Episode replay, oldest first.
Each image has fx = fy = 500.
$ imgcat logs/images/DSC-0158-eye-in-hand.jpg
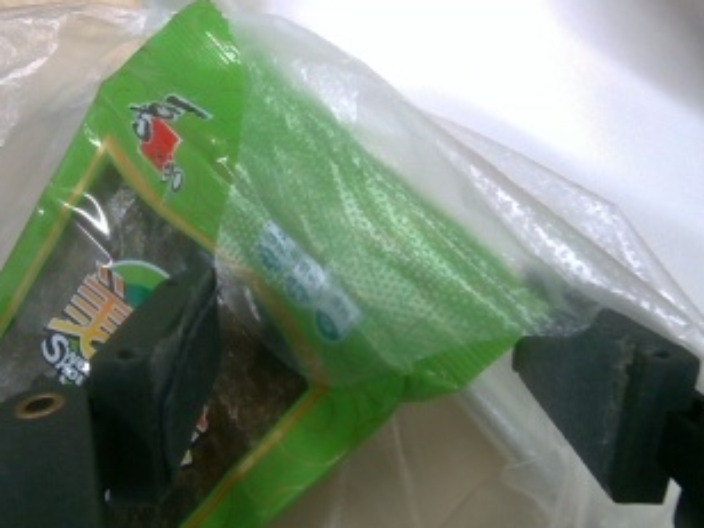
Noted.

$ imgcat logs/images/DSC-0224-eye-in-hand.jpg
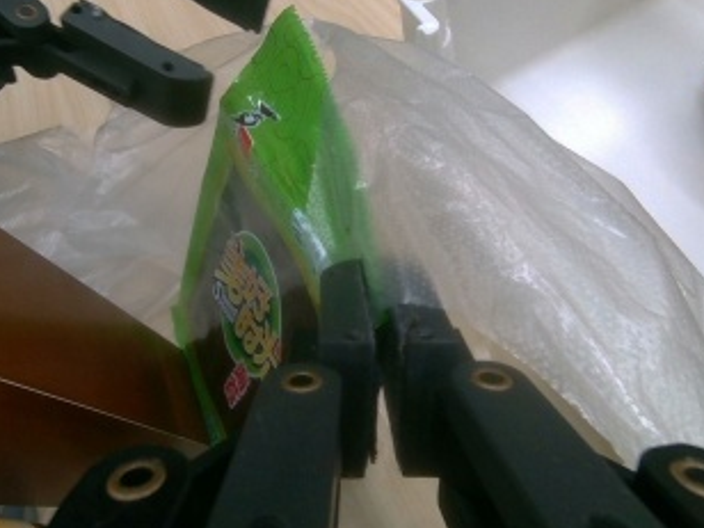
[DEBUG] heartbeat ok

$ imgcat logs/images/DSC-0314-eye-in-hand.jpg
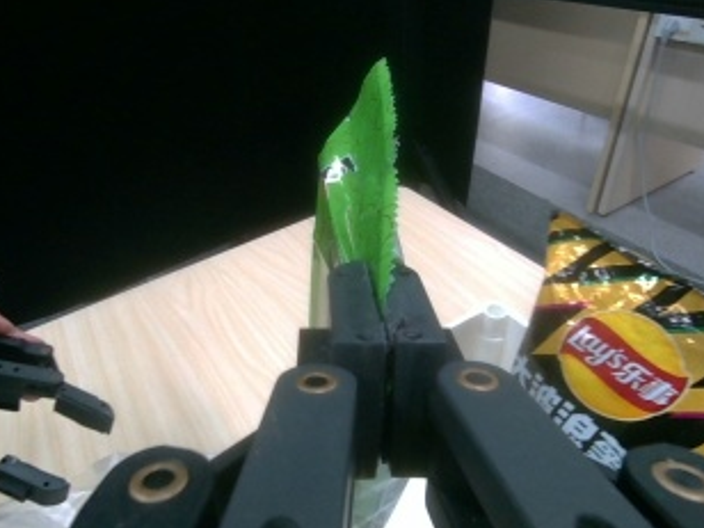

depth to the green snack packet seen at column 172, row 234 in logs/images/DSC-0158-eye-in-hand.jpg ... 98mm
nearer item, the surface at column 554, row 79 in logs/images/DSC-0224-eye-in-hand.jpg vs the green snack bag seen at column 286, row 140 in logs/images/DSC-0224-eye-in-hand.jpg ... the green snack bag seen at column 286, row 140 in logs/images/DSC-0224-eye-in-hand.jpg
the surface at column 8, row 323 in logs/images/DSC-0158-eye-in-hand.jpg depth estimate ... 122mm
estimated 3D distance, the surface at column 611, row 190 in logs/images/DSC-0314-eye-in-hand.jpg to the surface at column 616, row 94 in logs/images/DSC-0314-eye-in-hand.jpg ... 326mm
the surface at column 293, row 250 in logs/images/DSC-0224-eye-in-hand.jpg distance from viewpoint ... 112mm
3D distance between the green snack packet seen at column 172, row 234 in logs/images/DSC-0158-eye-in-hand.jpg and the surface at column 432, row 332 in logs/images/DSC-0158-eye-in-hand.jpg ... 55mm
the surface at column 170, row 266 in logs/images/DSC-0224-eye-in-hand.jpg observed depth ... 257mm
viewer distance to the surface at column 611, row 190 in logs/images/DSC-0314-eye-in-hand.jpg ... 1742mm
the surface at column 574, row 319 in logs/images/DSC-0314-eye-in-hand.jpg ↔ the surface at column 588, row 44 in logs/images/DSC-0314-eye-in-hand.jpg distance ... 1613mm
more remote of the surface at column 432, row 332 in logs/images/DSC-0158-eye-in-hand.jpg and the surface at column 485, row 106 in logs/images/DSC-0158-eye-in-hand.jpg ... the surface at column 485, row 106 in logs/images/DSC-0158-eye-in-hand.jpg
